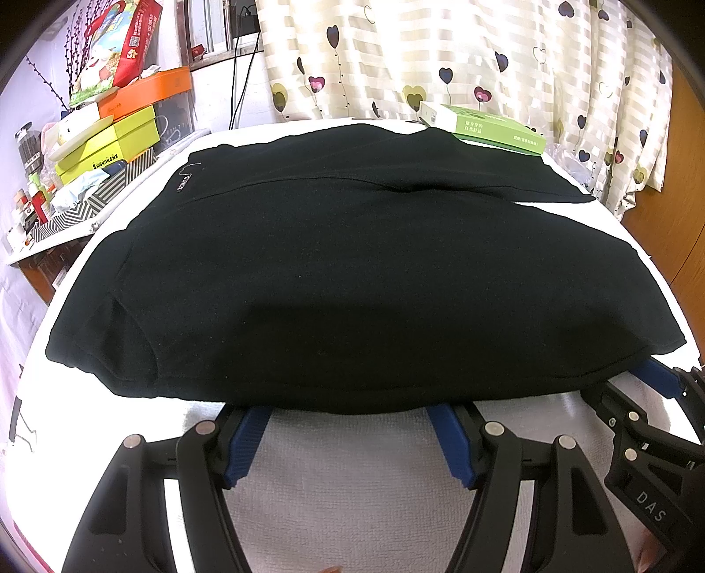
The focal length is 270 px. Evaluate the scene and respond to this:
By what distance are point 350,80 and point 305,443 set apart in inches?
25.65

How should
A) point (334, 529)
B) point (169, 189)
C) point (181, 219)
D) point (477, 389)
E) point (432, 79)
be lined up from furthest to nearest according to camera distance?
point (432, 79) > point (169, 189) > point (181, 219) > point (477, 389) > point (334, 529)

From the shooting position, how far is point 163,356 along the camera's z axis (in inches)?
4.47

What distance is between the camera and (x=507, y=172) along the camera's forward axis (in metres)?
0.263

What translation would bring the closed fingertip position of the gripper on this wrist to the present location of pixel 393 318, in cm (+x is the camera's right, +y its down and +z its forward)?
(2.3, -2.8, 0.1)

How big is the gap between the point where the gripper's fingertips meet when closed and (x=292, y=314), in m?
0.040

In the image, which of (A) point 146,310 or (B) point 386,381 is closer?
(B) point 386,381

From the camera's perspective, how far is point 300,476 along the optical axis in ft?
0.301

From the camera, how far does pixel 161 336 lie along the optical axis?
120mm

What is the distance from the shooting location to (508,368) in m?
0.112

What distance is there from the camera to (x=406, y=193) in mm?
218

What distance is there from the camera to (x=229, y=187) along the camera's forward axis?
0.707 feet

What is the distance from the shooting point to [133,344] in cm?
11.8

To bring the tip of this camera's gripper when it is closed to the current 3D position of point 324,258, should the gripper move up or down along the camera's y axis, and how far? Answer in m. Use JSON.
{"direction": "up", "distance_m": 0.061}

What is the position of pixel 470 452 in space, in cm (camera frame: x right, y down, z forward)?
(3.6, 4.4, 6.5)

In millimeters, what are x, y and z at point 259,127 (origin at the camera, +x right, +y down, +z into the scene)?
(-174, -349, 431)

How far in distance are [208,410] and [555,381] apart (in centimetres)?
17.2

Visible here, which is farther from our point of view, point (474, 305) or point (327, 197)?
point (327, 197)

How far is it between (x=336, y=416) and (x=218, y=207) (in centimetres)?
18.5

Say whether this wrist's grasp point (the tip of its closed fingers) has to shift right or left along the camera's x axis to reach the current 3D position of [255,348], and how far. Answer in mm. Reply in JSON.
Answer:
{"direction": "left", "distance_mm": 42}

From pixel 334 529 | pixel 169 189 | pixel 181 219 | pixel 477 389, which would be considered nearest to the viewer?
pixel 334 529

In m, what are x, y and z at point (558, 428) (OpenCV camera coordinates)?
(0.107, 0.063, 0.095)

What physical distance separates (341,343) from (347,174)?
162 millimetres

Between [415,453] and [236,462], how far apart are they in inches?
2.76

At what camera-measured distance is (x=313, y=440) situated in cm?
10.2

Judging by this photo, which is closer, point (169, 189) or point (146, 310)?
point (146, 310)

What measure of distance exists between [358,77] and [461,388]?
0.621 metres
